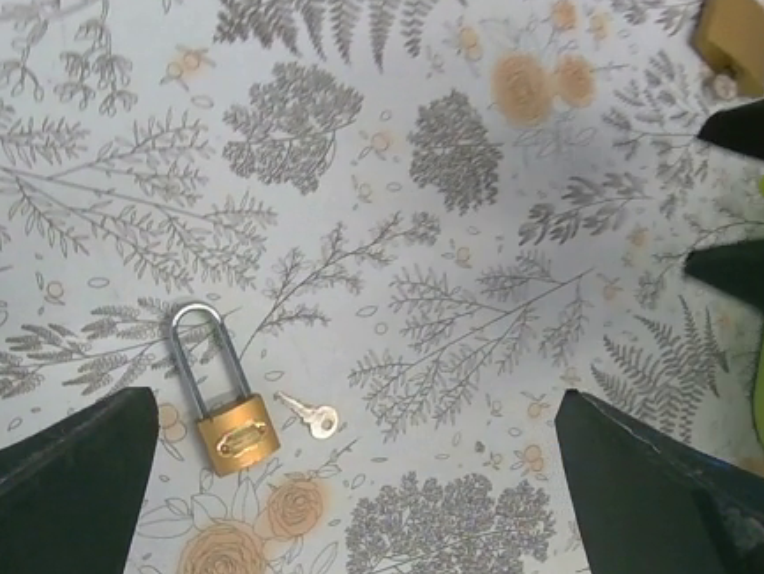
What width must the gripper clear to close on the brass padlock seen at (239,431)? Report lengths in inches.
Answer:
1.0 in.
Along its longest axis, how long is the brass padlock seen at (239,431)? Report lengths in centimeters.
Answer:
7.3 cm.
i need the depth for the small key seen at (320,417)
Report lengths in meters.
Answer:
0.324 m.
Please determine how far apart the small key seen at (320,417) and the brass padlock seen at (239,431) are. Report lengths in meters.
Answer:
0.045 m.
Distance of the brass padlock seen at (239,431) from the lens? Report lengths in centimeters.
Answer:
29.3 cm.
